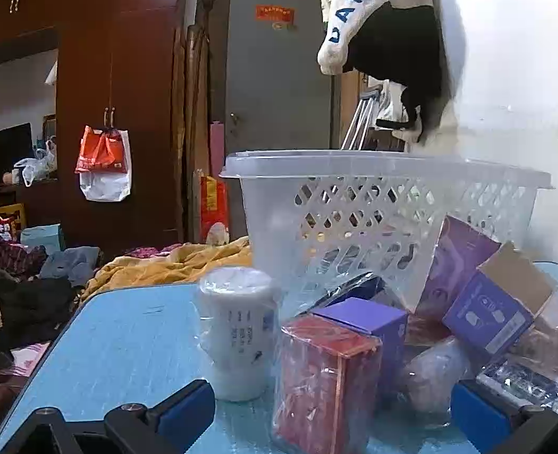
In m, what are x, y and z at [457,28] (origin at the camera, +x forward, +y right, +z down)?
(1.211, 0.609, -0.760)

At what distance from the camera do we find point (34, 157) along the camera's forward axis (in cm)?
239.0

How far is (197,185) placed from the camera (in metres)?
2.599

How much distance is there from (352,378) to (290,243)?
14.8cm

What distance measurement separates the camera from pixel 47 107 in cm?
253.1

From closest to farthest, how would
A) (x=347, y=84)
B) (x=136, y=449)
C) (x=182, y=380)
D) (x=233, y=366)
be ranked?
(x=136, y=449)
(x=233, y=366)
(x=182, y=380)
(x=347, y=84)

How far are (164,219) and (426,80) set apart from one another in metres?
1.741

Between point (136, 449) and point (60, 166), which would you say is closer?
point (136, 449)

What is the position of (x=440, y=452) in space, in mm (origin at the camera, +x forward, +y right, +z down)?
(159, 78, 110)

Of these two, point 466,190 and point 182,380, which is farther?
point 466,190

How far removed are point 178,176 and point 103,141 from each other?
0.551m

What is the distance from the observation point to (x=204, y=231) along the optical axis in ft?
8.666

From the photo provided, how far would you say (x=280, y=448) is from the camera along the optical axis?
167mm

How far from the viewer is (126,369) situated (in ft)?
0.808

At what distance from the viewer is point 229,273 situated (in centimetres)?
20.3

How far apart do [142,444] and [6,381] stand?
0.882 meters

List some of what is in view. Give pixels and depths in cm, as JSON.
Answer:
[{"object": "white lattice basket", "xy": [385, 199], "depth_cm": 27.3}, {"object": "white canister", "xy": [237, 332], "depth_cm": 18.8}, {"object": "purple box", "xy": [369, 326], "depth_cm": 15.9}, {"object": "red box", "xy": [324, 389], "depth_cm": 14.4}, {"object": "blue table", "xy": [131, 342], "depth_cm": 28.5}]

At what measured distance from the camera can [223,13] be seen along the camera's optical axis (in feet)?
8.384
